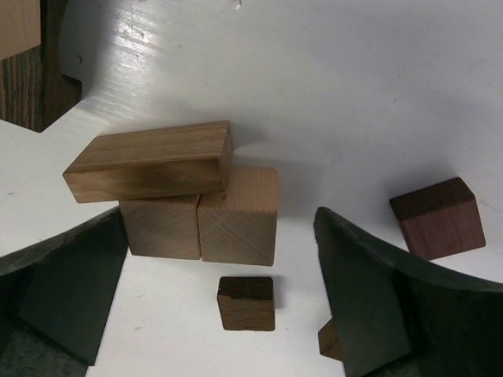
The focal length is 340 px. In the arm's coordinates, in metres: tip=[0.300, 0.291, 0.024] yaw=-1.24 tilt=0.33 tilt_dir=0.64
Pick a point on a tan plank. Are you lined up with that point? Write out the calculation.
Tan plank: pixel (161, 225)
Spot straight below the gripper: (222, 214)
Gap right in the image ≈ -0.021 m
Gap up in the image ≈ 0.007 m (measured in the arm's xy plane; from this camera angle, the point appears below the landing spot)
Image right, in the arm's axes = (cos(yaw), sin(yaw)) = (cos(-1.24), sin(-1.24)) = (0.325, -0.946)
Image up, in the arm's axes = (-sin(yaw), cos(yaw)) = (0.946, 0.325)
Move = gap right × image right + gap up × image up = -0.021 × (0.325, -0.946) + 0.007 × (0.946, 0.325) = (0.000, 0.022) m
New position = tip + move = (0.300, 0.291) + (0.000, 0.022) = (0.300, 0.313) m
Length of the move = √(0.000² + 0.022²) = 0.022 m
Lined up (within 0.02 m)? 0.022 ≥ 0.02, so no
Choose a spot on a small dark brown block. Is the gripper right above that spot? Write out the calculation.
Small dark brown block: pixel (438, 216)
Spot straight below the gripper: (222, 214)
Gap right in the image ≈ 0.089 m
Gap up in the image ≈ 0.006 m
Image right, in the arm's axes = (cos(yaw), sin(yaw)) = (cos(-1.24), sin(-1.24)) = (0.325, -0.946)
Image up, in the arm's axes = (-sin(yaw), cos(yaw)) = (0.946, 0.325)
Move = gap right × image right + gap up × image up = 0.089 × (0.325, -0.946) + 0.006 × (0.946, 0.325) = (0.035, -0.082) m
New position = tip + move = (0.300, 0.291) + (0.035, -0.082) = (0.335, 0.209) m
Length of the move = √(0.035² + (-0.082)²) = 0.089 m
Lined up (within 0.02 m)? 0.089 ≥ 0.02, so no
